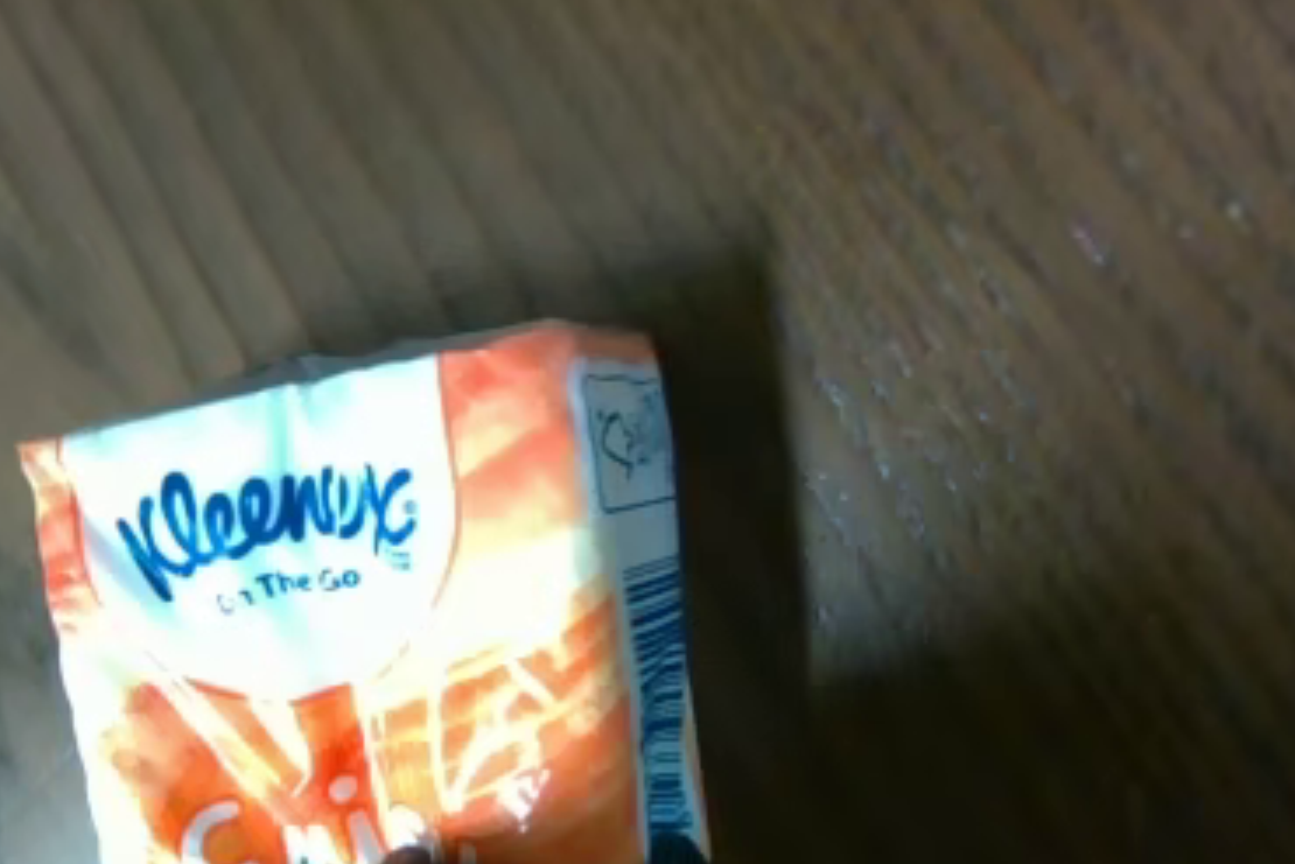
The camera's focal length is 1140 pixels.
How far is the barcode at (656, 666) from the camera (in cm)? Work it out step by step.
Physical size ≈ 2.1 cm
Edges: (650, 565), (668, 831)
Size in pixels = √((668 - 650)² + (831 - 565)²) = 267 px
Distance = focal length · physical size / size in pixels = 1140 · 2.1 / 267 = 9.0 cm
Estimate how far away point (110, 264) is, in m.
0.13
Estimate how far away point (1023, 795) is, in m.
0.10
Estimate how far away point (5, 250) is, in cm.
13.3
